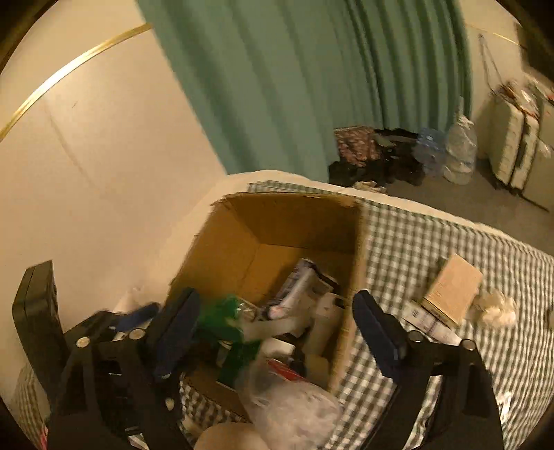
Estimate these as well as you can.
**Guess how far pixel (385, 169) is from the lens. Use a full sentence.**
The camera is separated from pixel (385, 169) by 45.1 inches.

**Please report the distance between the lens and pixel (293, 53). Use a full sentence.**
Measured from the camera, pixel (293, 53) is 26.4 inches away.

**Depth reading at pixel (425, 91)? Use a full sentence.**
Relative to the camera, pixel (425, 91) sits at a depth of 41.3 inches.

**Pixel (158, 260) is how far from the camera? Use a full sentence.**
In camera coordinates, pixel (158, 260) has a depth of 19.2 inches.

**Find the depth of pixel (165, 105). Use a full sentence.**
In camera coordinates, pixel (165, 105) has a depth of 15.3 inches.

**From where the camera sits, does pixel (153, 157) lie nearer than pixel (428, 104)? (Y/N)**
Y

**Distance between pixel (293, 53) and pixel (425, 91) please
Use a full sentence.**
Pixel (293, 53) and pixel (425, 91) sit about 45.3 inches from each other.

